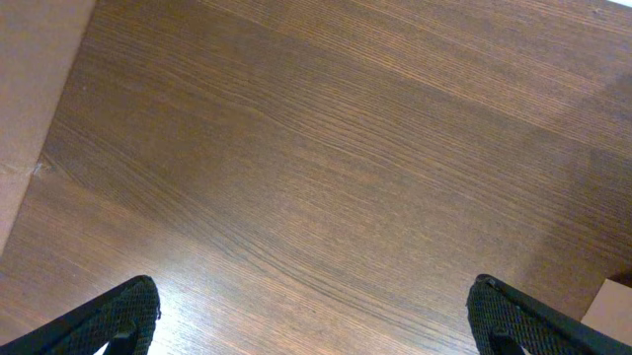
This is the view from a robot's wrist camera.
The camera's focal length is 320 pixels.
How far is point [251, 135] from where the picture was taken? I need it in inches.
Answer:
15.3 in.
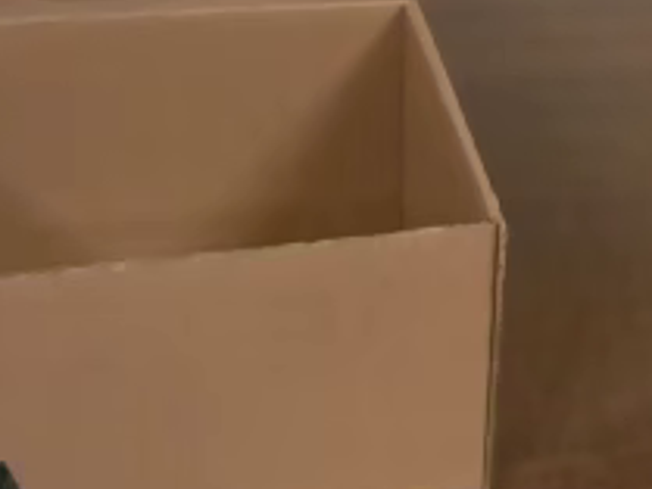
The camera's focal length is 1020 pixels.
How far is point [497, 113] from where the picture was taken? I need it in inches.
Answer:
18.7 in.
